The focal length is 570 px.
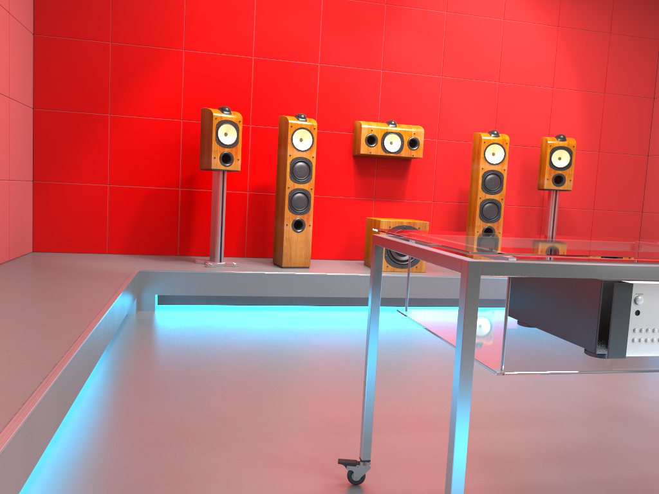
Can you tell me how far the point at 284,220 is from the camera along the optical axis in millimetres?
3841

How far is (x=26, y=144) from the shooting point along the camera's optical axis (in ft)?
12.5

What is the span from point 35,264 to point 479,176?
3.04 meters

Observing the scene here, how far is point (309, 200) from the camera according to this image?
389 centimetres

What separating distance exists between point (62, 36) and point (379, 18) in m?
2.30

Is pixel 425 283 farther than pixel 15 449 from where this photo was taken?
Yes

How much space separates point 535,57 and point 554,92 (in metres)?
0.34

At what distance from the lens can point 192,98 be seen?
164 inches

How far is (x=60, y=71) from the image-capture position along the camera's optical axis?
3964 mm

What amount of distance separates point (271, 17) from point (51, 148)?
72.7 inches

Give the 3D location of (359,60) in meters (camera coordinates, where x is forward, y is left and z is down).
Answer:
(4.41, -0.23, -1.44)

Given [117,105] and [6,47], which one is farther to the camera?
[117,105]

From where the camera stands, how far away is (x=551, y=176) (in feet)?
14.0

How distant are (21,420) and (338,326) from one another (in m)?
2.25

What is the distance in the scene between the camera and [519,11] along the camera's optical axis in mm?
4649

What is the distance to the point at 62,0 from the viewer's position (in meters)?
3.92

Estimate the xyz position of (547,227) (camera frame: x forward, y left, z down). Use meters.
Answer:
(4.40, -1.68, -0.15)

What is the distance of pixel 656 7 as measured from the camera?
492cm

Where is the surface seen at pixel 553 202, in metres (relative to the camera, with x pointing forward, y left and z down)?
(4.34, -1.70, -0.33)

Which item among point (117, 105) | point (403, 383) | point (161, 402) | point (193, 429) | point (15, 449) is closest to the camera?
point (15, 449)

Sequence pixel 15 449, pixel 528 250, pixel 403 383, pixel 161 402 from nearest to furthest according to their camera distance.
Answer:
pixel 528 250 < pixel 15 449 < pixel 161 402 < pixel 403 383

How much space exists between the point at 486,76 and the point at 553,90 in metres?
0.62

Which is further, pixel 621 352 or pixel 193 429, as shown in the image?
pixel 193 429
